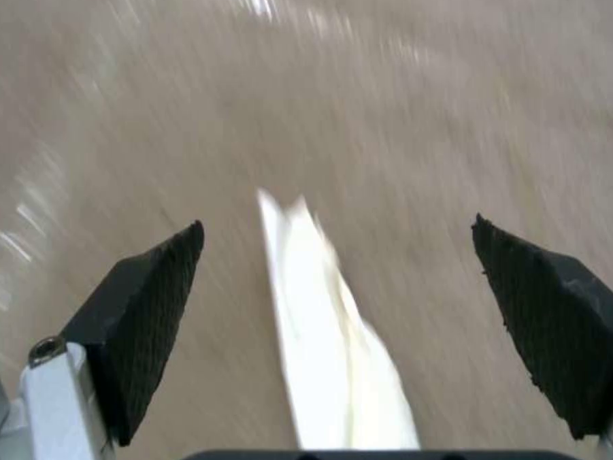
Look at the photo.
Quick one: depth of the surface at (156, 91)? The surface at (156, 91) sits 42.1 cm from the camera.
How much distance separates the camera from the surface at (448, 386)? The camera is separated from the surface at (448, 386) by 36.1 cm.
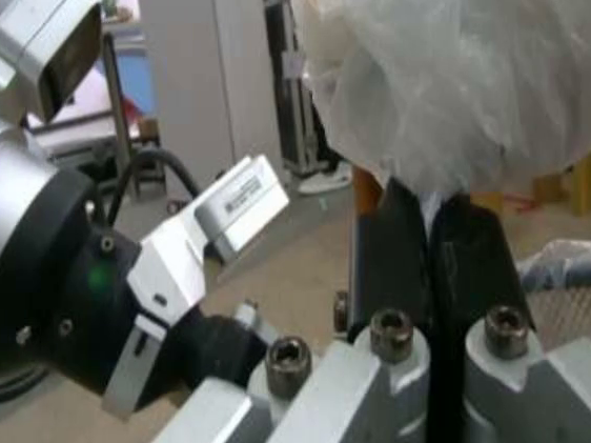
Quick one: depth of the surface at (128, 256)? The surface at (128, 256) sits 22.0 cm from the camera.
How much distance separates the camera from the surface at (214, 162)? The camera is separated from the surface at (214, 162) by 238.4 cm.
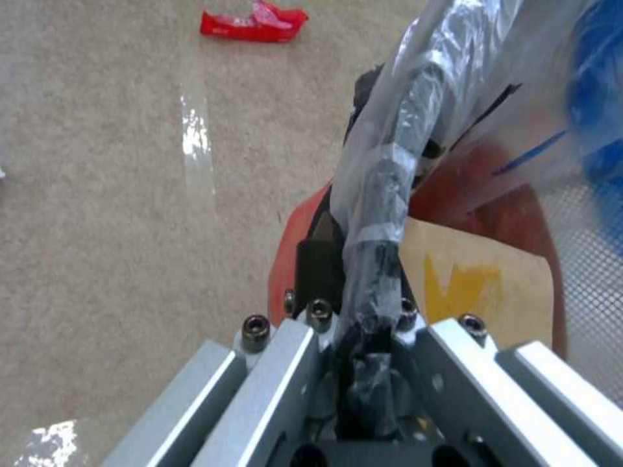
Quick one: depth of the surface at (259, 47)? The surface at (259, 47) sits 64.1 cm from the camera.
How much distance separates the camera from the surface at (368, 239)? The camera is separated from the surface at (368, 239) by 9.7 cm.
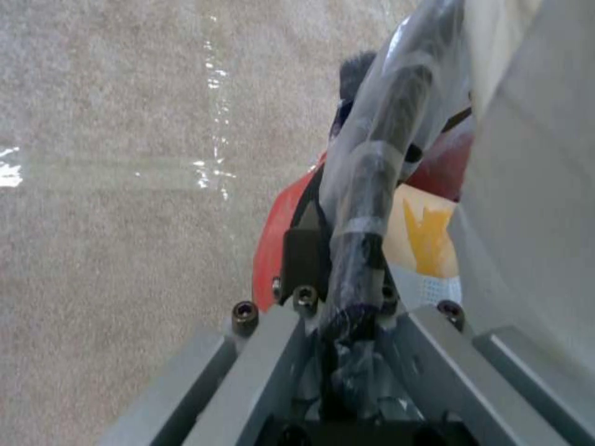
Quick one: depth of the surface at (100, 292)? The surface at (100, 292) sits 37.0 cm from the camera.
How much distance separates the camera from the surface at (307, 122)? The camera is separated from the surface at (307, 122) by 61.1 cm.
